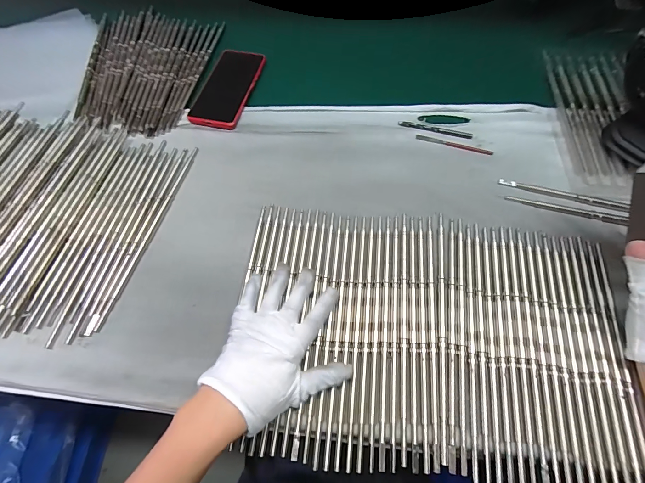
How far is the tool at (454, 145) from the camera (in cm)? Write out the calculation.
Edge pixels: (415, 136), (493, 154)
True size across the line of sight ~ 11.5 cm
Size in the image = sqrt((493 - 415)**2 + (154 - 136)**2) = 80 px
Focal length ~ 310 px
Depth = focal length * true size / size in the image = 310 * 11.5 / 80 = 44.6 cm
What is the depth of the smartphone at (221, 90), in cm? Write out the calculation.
Edge pixels: (244, 51), (208, 126)
True size across the line of sight ~ 13.2 cm
Size in the image = sqrt((244 - 208)**2 + (126 - 51)**2) = 83 px
Depth = focal length * true size / size in the image = 310 * 13.2 / 83 = 49.3 cm
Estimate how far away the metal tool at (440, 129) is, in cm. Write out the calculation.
Edge pixels: (398, 122), (472, 137)
True size across the line of sight ~ 11.3 cm
Size in the image = sqrt((472 - 398)**2 + (137 - 122)**2) = 76 px
Depth = focal length * true size / size in the image = 310 * 11.3 / 76 = 46.1 cm
